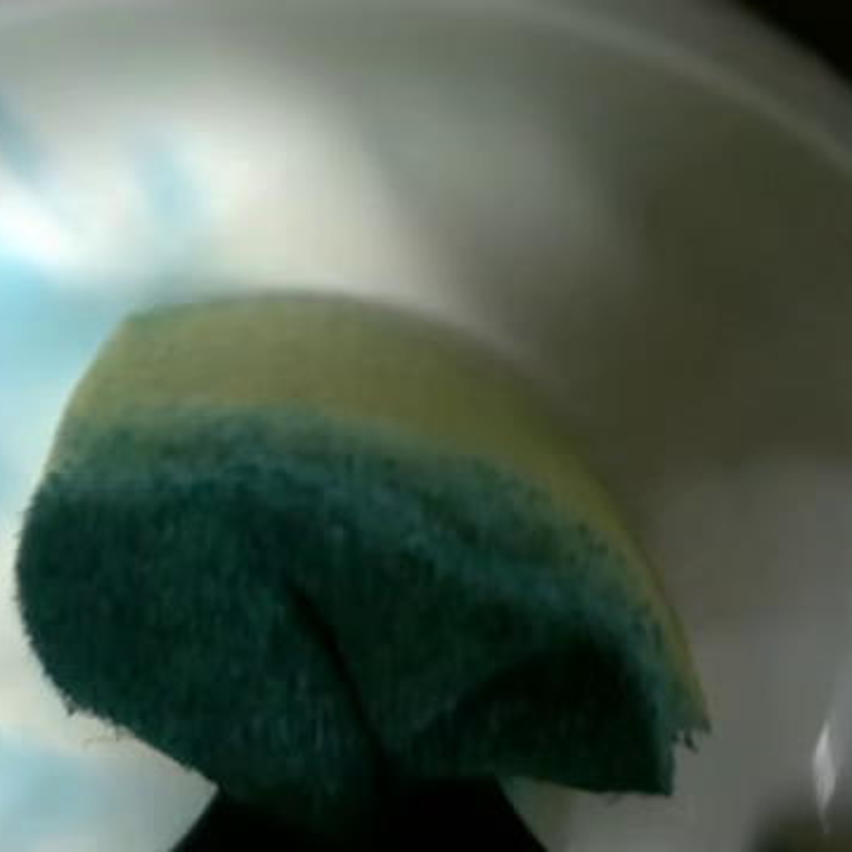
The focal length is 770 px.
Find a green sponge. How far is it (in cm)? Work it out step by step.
Position in the image: (339, 590)
Endpoints: (320, 302), (379, 805)
Apparent size = sqrt((379 - 320)^2 + (805 - 302)^2) = 506 px
Real size: about 4.8 cm
Distance from the camera = focal length * real size / apparent size = 770 * 4.8 / 506 = 7.3 cm
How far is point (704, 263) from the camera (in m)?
0.08
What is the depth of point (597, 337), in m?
0.08
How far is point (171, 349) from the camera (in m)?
0.08
